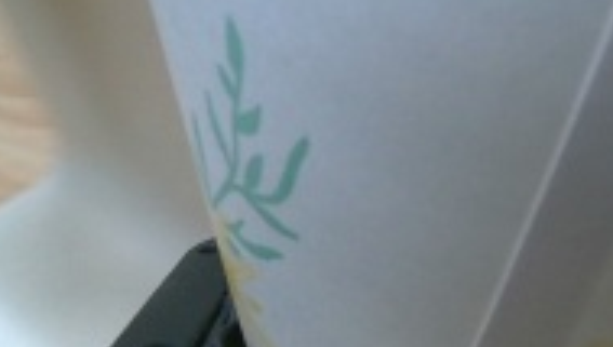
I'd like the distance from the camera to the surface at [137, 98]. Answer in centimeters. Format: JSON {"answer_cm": 18.6}
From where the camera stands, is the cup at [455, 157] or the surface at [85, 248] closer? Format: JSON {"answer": "cup at [455, 157]"}
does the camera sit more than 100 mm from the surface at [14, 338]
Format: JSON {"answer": true}
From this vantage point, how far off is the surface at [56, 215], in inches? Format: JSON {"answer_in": 9.4}
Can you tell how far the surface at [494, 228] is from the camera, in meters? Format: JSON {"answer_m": 0.049}
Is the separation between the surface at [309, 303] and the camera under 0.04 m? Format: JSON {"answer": false}
